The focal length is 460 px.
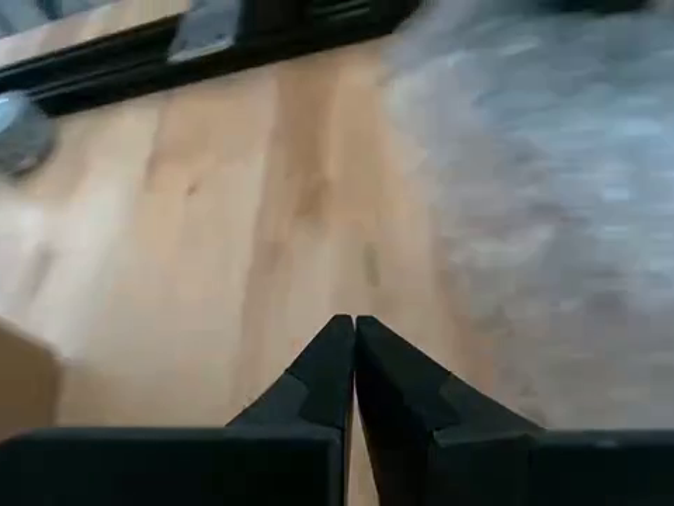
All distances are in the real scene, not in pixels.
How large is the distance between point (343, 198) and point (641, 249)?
0.452 feet

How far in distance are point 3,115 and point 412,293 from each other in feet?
1.159

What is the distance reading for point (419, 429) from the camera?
0.204 ft

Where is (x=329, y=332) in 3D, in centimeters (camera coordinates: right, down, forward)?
(-0.2, 1.6, 9.3)

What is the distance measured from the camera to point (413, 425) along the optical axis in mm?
64

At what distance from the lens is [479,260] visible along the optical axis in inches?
8.17

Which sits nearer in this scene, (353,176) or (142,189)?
(353,176)

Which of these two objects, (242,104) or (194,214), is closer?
(194,214)

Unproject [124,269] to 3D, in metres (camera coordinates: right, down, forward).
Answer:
(-0.127, 0.010, 0.265)

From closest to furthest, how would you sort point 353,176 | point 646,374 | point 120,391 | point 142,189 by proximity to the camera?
point 646,374, point 120,391, point 353,176, point 142,189

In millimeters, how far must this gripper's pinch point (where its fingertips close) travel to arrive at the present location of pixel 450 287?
104

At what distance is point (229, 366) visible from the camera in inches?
8.29

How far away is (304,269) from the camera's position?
0.230m

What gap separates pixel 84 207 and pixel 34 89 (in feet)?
0.623

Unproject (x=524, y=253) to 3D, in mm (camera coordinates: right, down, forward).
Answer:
(82, 0, 203)

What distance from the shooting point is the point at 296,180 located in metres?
0.267

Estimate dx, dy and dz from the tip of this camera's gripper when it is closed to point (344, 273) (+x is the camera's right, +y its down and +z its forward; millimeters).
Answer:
(-2, -10, 113)

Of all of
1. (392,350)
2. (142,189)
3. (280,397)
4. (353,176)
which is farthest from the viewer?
(142,189)

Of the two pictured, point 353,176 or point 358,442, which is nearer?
point 358,442

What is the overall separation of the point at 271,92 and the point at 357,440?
243 mm

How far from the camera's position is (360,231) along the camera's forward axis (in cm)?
23.4

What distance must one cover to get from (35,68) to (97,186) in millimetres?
186

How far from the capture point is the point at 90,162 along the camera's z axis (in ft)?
1.111

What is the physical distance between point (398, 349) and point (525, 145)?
0.619ft

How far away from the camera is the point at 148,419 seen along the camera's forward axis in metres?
0.206

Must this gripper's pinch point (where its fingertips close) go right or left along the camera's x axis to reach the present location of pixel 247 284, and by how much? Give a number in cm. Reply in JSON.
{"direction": "left", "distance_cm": 5.2}

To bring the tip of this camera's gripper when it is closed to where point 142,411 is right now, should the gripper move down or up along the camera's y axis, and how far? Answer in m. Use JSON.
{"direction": "down", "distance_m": 0.054}
